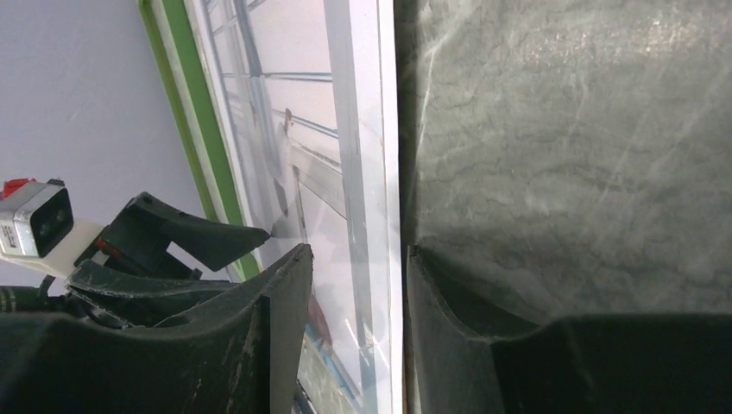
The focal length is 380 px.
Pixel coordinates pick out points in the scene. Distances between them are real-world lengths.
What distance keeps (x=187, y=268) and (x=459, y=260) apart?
317mm

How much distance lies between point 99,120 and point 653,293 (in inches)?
32.56

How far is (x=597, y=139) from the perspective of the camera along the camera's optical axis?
7.8 cm

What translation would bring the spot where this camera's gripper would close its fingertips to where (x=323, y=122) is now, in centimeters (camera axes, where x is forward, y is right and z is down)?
(2.9, -1.8, -5.8)

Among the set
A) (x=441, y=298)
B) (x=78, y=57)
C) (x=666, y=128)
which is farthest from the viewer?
(x=78, y=57)

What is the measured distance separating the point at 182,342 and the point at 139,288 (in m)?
0.268

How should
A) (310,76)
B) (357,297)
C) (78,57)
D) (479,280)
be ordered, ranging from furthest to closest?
(78,57)
(357,297)
(310,76)
(479,280)

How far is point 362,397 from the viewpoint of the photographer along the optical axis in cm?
25.6

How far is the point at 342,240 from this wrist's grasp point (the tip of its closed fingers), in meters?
0.052

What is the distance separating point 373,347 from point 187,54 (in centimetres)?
38.0

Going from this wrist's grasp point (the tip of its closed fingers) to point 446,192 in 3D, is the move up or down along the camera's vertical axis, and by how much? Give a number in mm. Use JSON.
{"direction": "up", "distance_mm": 23}

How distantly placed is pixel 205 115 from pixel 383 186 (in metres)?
0.357

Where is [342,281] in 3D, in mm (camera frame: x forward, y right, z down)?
(219, -18, 45)

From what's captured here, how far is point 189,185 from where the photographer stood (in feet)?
2.562

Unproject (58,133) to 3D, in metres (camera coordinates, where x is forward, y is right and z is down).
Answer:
(0.644, -0.547, -0.125)

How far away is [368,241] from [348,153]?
4.1 centimetres

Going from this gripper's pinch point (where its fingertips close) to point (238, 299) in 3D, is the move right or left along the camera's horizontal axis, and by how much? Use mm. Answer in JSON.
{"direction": "left", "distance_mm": 26}

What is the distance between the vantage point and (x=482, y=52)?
9.6 cm

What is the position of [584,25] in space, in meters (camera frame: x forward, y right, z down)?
(0.073, 0.042, -0.036)

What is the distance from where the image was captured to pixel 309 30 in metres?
0.164

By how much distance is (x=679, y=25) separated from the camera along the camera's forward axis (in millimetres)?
61

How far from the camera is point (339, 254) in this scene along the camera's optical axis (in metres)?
0.210

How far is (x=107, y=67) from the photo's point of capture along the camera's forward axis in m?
0.653

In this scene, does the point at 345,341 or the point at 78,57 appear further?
the point at 78,57

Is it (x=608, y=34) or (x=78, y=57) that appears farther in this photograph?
(x=78, y=57)

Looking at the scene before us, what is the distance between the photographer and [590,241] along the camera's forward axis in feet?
0.283

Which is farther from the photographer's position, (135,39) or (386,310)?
(135,39)
